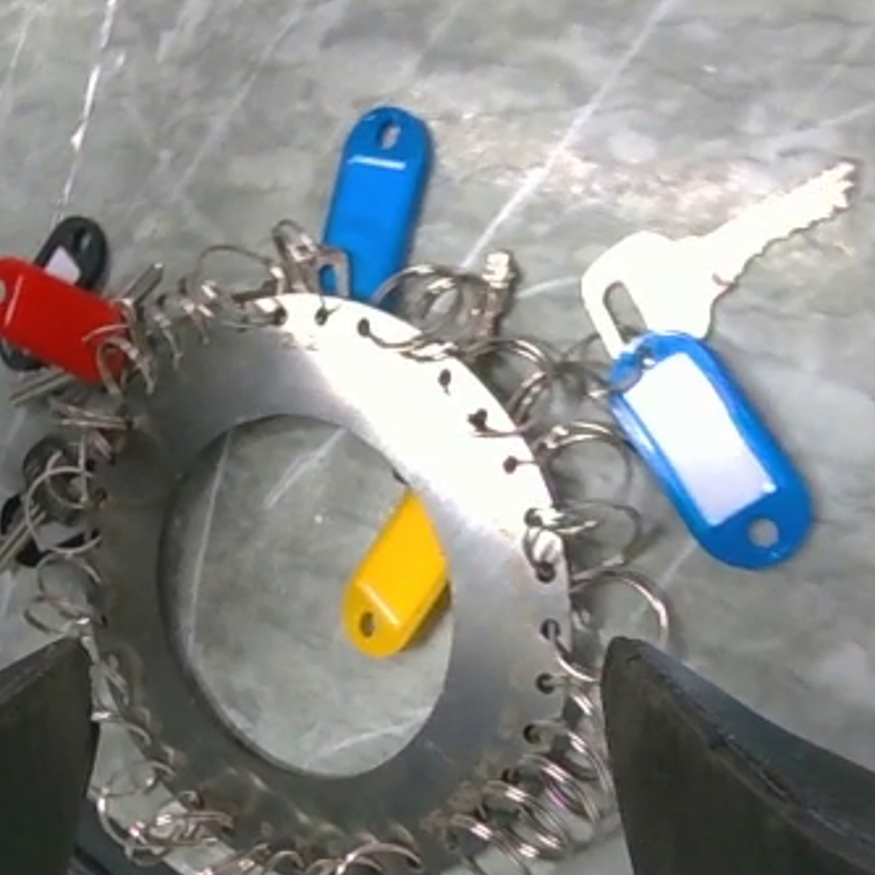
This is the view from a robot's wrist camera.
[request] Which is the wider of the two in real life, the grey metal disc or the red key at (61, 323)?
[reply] The grey metal disc
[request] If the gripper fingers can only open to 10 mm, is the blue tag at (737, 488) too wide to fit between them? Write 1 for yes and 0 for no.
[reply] 1
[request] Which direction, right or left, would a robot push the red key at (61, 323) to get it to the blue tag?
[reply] Right
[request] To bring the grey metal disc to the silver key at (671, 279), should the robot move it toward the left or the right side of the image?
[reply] Right
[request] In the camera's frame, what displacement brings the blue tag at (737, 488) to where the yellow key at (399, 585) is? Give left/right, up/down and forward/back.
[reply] Left by 61 mm, down by 20 mm, forward by 39 mm
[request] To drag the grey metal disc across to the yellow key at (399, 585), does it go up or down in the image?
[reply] Down
